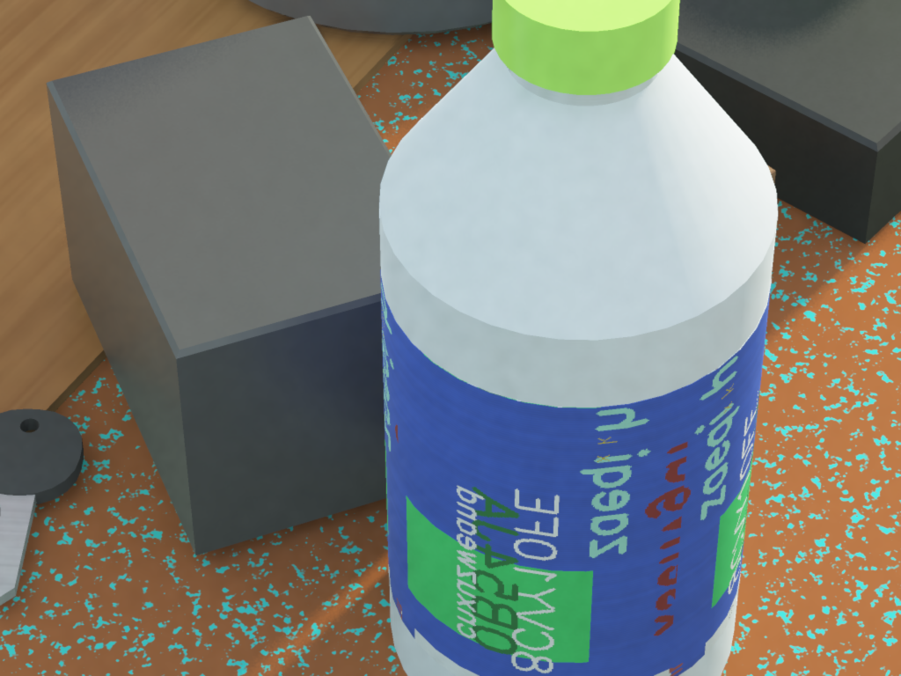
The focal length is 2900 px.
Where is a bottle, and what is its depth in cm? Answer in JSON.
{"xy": [572, 355], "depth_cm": 47.5}
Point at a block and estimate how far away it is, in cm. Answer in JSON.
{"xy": [234, 271], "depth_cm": 55.7}
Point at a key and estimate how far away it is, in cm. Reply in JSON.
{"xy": [31, 479], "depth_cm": 59.4}
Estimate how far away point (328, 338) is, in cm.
55.4
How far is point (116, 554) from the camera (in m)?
0.588
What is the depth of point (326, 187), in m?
0.574
